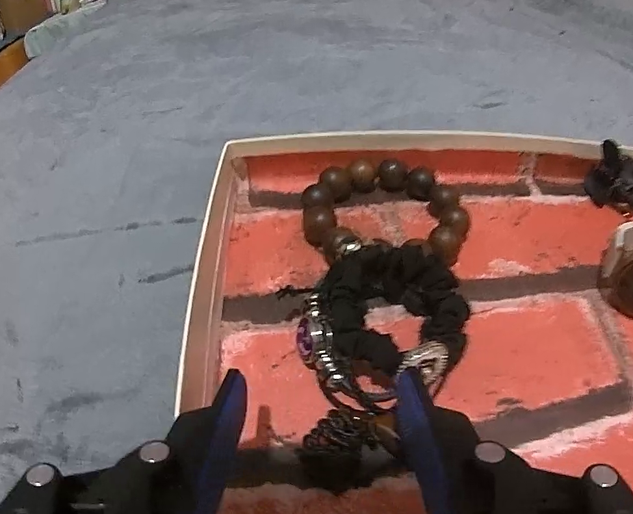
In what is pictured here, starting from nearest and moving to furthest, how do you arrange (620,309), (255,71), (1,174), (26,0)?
(620,309) → (1,174) → (255,71) → (26,0)

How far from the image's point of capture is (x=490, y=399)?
0.155 metres

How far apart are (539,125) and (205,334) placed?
0.335 m

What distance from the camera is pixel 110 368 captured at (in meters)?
0.169

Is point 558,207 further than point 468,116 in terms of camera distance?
No

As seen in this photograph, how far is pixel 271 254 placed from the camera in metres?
0.216

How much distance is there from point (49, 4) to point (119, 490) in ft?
6.836

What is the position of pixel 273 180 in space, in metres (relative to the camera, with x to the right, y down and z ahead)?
(-0.027, -0.049, 0.253)

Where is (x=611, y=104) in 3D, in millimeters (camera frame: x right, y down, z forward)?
(372, -198, 378)

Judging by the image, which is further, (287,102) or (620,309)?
(287,102)

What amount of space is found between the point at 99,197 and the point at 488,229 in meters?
0.265

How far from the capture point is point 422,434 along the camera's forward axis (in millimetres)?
88

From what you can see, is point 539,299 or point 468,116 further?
point 468,116

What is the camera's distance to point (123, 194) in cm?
26.0

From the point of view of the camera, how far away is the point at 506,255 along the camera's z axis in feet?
0.694

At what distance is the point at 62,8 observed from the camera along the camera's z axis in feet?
4.040

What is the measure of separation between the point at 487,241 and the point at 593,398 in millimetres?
108

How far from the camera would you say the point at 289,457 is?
0.143m

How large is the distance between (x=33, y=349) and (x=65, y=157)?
0.205m

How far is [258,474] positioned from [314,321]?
6.6cm

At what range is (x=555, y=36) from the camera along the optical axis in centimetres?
56.8

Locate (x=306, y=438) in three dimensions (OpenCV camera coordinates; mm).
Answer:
(-4, 67, 137)

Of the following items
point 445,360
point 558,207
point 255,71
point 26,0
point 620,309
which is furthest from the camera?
point 26,0
